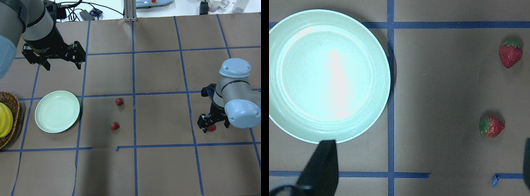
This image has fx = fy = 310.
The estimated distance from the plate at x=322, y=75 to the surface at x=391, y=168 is 0.184 m.
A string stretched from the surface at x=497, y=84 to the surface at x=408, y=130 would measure 0.154 m.
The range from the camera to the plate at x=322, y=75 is 0.468 m.
